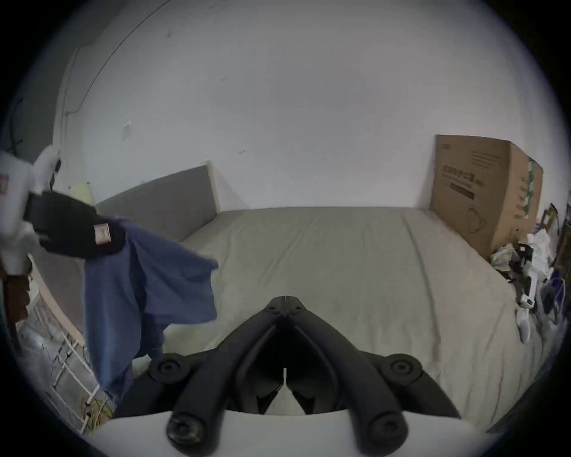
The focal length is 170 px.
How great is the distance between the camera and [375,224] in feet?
2.408

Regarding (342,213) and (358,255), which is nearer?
(358,255)

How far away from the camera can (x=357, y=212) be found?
0.885 metres

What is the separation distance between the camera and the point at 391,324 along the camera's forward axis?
0.292 meters

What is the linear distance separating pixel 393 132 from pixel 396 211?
1.536ft

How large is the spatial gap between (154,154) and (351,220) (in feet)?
5.417

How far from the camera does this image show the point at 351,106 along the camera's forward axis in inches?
29.15

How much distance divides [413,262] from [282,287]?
0.442m

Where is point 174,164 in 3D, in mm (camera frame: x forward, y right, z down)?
(1124, -909, -528)

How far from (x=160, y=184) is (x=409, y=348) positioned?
108.0 cm

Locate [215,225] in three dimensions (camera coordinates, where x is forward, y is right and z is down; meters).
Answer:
(0.939, -0.412, -0.018)

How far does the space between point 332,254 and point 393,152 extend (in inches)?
29.60

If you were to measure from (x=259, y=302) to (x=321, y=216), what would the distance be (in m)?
0.600

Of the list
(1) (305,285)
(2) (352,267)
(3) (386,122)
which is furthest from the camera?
(3) (386,122)

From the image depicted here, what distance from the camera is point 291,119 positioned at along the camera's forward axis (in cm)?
84.7

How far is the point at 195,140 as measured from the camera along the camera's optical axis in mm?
1007

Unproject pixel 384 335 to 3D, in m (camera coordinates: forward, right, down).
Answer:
(0.273, 0.212, 0.229)

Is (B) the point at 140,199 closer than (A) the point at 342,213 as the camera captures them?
Yes

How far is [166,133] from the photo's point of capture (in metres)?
1.011

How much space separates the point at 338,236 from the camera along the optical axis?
67.2 centimetres

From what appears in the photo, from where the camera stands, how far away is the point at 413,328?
262mm

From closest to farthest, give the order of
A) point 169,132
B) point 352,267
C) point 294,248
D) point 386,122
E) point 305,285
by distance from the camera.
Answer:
point 305,285, point 352,267, point 294,248, point 386,122, point 169,132

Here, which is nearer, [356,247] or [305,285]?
[305,285]
